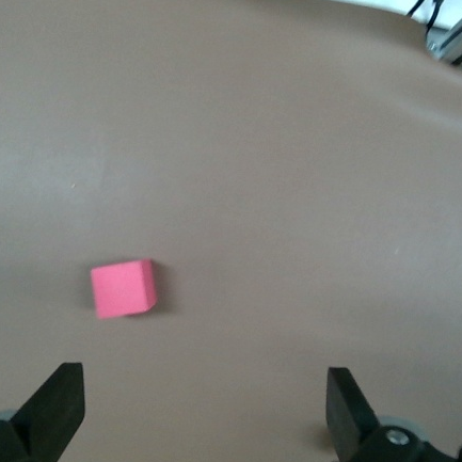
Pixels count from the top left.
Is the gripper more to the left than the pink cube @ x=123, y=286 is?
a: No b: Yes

a: No

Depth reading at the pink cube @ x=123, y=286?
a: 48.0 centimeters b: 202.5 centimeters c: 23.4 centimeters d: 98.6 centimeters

a: 48.0 centimeters

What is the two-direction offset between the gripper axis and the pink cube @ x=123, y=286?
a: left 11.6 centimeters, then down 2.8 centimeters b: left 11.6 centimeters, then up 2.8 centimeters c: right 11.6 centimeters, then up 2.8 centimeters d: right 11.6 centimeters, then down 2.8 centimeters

a: left 11.6 centimeters, then down 2.8 centimeters

